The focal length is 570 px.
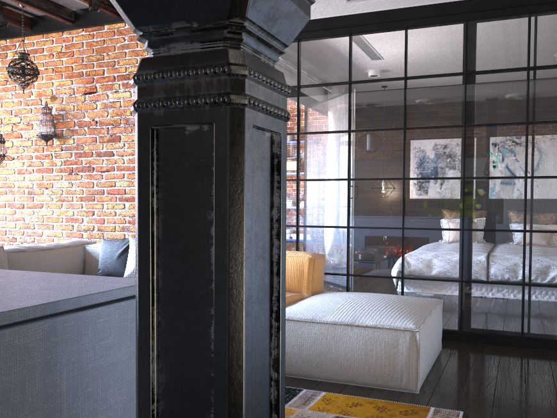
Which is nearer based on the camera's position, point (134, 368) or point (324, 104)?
point (134, 368)

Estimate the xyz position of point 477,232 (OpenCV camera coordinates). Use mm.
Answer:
(1429, 171, 4069)

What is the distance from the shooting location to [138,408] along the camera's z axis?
69 cm

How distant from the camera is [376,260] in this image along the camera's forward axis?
4359 mm

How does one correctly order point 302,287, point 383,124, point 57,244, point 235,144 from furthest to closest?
point 57,244 → point 383,124 → point 302,287 → point 235,144

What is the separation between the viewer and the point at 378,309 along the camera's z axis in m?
3.25

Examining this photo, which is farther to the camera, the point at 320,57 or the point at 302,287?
the point at 320,57

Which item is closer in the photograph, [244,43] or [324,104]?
[244,43]

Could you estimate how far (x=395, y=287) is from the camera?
430cm

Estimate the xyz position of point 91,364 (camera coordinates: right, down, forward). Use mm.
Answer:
(-294, 245, 889)

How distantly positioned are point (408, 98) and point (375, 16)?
26.8 inches

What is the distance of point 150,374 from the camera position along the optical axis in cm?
68

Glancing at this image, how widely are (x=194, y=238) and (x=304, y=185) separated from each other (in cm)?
394

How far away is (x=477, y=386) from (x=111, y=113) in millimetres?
3739

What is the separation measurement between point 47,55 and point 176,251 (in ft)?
17.5

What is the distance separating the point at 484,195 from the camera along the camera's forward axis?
13.3 feet

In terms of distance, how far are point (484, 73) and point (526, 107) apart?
0.38m

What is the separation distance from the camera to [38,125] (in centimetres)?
523

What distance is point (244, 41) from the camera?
664 millimetres

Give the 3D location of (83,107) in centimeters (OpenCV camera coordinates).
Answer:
(-177, -92, 521)

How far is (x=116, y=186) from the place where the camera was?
5073 mm

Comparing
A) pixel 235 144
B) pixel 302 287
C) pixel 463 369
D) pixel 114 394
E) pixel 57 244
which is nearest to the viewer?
pixel 235 144

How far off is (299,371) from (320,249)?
1485 millimetres
